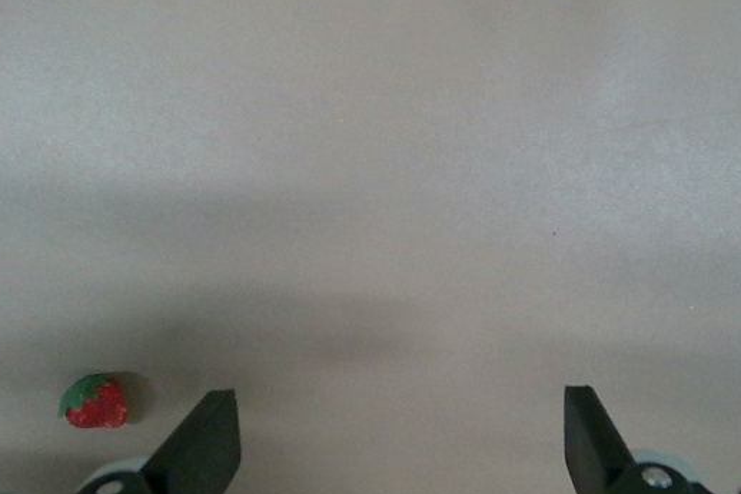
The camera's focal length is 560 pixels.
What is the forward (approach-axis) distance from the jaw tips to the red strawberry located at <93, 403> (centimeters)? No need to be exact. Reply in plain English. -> For the fingertips to be even with the red strawberry located at <93, 403>, the arm must advance 15 centimeters.
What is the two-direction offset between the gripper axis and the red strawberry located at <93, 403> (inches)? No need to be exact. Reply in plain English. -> To line the gripper up with the red strawberry located at <93, 403> in its own frame, it should move 7 inches left and 3 inches down.
